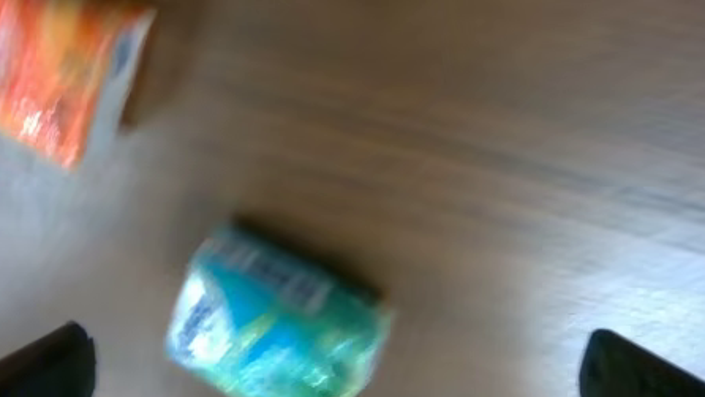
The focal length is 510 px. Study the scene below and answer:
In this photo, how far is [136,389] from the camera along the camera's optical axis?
0.861 ft

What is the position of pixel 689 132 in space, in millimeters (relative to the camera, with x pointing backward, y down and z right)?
(-150, -19, 98)

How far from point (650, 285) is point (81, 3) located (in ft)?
0.672

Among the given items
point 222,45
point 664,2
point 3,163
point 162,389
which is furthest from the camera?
point 162,389

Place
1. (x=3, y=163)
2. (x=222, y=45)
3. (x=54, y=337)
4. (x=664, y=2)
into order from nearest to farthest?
(x=54, y=337) → (x=664, y=2) → (x=222, y=45) → (x=3, y=163)

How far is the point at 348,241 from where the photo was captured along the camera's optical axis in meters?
0.193

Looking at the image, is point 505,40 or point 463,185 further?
point 463,185

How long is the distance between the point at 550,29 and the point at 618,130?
0.122ft

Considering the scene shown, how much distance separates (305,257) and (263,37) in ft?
0.277

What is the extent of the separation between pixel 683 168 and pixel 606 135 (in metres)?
0.025

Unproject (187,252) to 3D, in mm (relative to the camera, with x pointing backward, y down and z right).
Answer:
(-212, 22, -69)

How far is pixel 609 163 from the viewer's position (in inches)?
6.26

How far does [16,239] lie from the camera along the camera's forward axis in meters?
0.230

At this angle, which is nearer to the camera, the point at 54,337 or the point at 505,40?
the point at 54,337

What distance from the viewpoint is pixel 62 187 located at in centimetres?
20.9

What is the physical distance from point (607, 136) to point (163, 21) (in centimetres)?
14.6

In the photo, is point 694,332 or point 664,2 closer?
point 664,2

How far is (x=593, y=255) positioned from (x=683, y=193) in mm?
33

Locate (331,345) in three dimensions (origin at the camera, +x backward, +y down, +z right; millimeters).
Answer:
(-181, 51, -8)

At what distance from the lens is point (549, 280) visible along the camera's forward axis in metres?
0.183

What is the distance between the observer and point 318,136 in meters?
0.175

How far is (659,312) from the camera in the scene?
180mm

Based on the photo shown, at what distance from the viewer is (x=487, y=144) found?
0.164 metres
